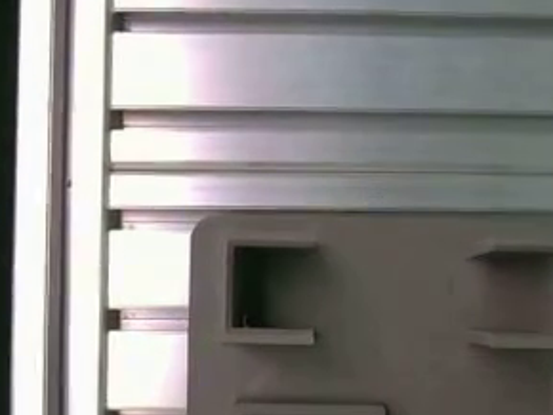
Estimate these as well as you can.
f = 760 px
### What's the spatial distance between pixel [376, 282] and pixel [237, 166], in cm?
7.3

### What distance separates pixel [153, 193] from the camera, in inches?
12.1

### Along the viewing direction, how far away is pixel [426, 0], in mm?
315

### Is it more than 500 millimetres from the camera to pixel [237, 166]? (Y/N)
N

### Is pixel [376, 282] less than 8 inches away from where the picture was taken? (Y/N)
N

